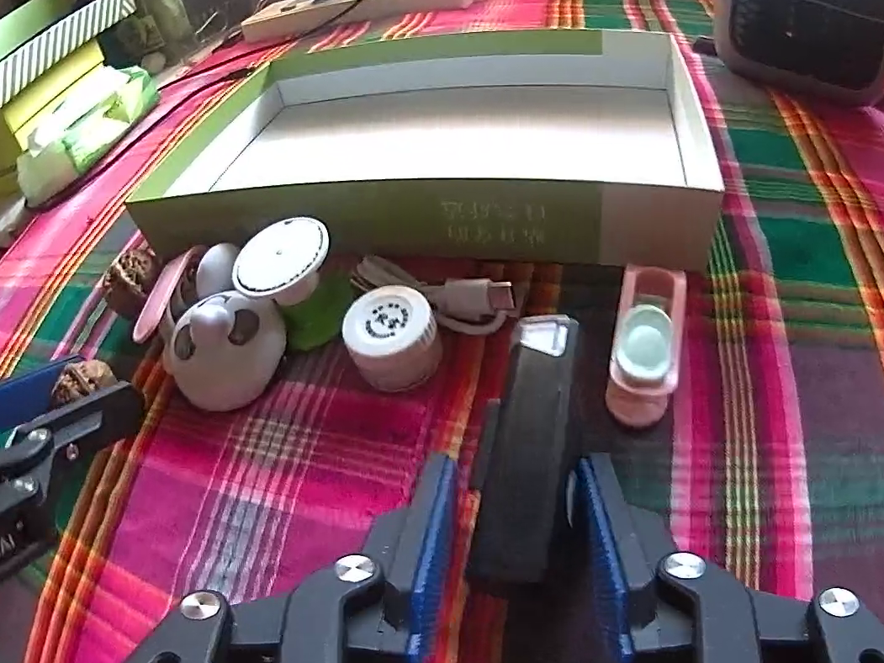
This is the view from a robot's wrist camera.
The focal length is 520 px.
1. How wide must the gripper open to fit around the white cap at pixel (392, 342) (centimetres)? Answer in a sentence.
A gripper closing on the white cap at pixel (392, 342) needs an opening of about 2.5 cm.
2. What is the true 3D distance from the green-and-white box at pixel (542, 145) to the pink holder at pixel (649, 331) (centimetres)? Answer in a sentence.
Between the green-and-white box at pixel (542, 145) and the pink holder at pixel (649, 331), the distance is 13.0 cm.
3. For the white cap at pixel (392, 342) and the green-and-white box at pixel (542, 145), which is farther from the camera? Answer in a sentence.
Of the two, the white cap at pixel (392, 342) and the green-and-white box at pixel (542, 145), the farther is the green-and-white box.
